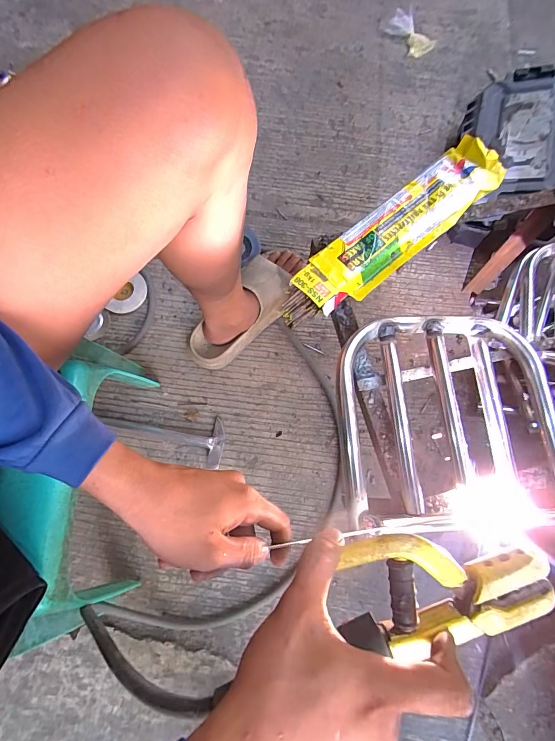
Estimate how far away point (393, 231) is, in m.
0.462
